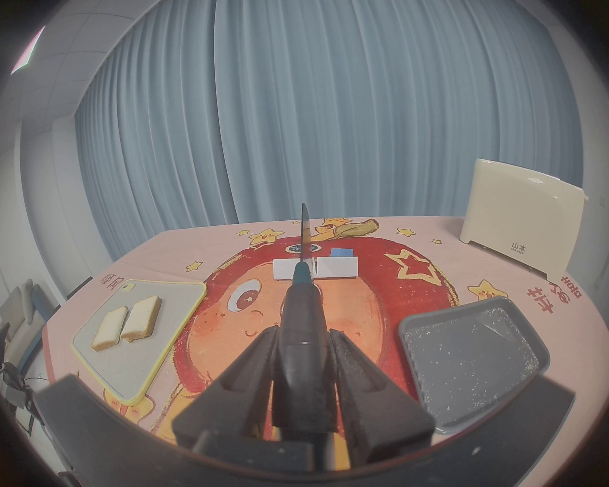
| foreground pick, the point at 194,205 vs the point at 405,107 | the point at 405,107 |
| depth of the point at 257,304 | 19.7 centimetres |
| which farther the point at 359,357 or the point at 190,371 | the point at 190,371 |
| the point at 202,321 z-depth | 17.6 centimetres |
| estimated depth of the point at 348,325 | 15.6 centimetres |
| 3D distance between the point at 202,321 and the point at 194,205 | 118.0 centimetres |
